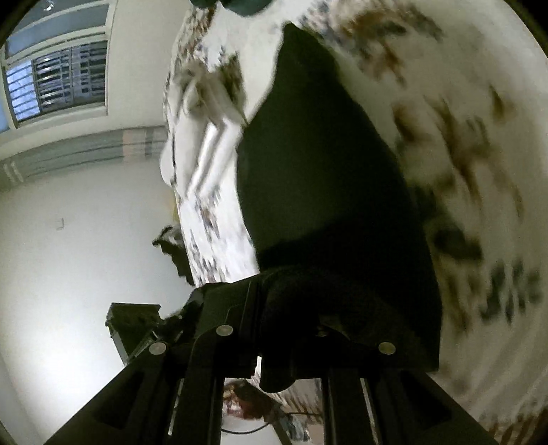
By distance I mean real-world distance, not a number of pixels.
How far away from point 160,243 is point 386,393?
1857mm

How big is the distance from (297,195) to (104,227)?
6.719ft

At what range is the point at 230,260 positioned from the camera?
20.57 inches

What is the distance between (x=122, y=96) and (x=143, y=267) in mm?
1465

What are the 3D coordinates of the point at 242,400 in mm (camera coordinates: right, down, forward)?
(-270, 1488, 1362)

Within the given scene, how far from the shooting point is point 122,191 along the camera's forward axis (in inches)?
68.37

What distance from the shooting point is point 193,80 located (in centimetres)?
32.4

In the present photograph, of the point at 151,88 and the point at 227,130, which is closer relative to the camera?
the point at 227,130

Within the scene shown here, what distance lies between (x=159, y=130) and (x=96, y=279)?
144.6cm

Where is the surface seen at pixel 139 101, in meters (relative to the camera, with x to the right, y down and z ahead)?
(-1.096, -0.997, 1.325)

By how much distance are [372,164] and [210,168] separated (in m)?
0.383

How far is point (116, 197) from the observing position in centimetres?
168.8

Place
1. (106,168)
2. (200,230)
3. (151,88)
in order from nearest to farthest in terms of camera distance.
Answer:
(200,230) < (151,88) < (106,168)

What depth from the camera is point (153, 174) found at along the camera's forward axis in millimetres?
1946

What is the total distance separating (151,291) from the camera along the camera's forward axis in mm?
1605

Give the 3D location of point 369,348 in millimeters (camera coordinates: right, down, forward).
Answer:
(35, 45, 64)

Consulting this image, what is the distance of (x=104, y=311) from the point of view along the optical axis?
1308mm

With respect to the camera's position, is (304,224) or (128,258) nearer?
(304,224)

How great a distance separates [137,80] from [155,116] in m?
0.448

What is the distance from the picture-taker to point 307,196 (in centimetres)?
23.5

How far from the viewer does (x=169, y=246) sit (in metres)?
1.618

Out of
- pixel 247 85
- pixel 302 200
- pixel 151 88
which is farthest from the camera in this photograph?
pixel 151 88
